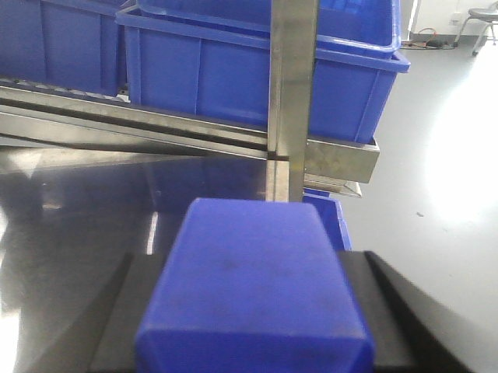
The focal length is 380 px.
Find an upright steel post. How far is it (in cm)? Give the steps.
Position in the image: (292, 78)
Endpoints: (269, 99), (310, 101)
Apparent size = √((310 - 269)² + (101 - 99)²) = 41 px
True size ≈ 6.0 cm
Distance from the camera = focal length × true size / apparent size = 380 × 6.0 / 41 = 55.6 cm
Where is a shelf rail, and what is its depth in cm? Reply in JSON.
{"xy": [156, 125], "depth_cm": 67.2}
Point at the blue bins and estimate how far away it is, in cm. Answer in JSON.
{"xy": [211, 70], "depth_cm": 64.0}
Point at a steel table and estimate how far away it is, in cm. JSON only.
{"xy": [71, 234], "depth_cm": 45.6}
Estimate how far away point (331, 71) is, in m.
0.62
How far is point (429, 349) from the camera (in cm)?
7.3
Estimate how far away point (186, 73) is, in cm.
64.7
